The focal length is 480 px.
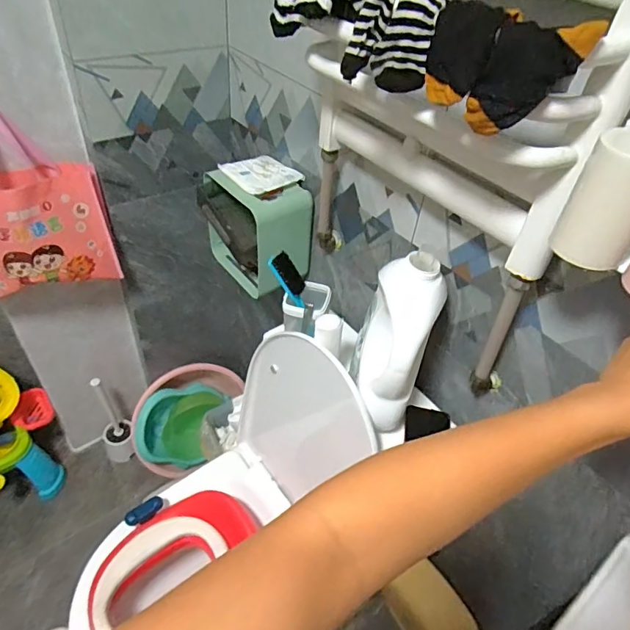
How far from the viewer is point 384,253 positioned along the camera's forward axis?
82.9 centimetres

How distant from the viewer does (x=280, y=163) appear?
95.2cm

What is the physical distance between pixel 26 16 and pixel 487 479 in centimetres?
95.5

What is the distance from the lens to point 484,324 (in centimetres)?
72.3

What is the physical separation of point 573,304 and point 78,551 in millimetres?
1291

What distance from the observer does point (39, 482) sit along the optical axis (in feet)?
4.286

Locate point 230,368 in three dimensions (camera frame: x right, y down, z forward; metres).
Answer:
(-0.249, 0.160, 1.424)

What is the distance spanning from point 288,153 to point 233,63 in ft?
0.692

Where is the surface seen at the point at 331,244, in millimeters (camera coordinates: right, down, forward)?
(32, -135, 927)

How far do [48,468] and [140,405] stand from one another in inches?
12.59

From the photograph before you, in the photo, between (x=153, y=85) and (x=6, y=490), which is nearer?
(x=153, y=85)

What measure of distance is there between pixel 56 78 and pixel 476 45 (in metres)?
0.792

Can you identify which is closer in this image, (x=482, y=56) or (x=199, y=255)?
(x=482, y=56)

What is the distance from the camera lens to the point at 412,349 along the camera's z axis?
0.655m

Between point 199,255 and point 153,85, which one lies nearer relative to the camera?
point 153,85

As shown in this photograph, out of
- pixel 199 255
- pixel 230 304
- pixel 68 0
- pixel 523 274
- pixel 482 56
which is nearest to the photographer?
pixel 482 56

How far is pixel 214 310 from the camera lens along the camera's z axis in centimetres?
134.1

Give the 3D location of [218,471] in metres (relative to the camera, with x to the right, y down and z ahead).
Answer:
(-0.210, 0.340, 1.045)

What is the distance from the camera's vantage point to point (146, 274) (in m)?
1.161

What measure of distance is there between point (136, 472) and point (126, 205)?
821 mm

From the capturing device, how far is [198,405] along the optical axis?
1370 mm

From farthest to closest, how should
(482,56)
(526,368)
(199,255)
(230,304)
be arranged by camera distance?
1. (230,304)
2. (199,255)
3. (526,368)
4. (482,56)

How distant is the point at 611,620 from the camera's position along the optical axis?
57.7cm
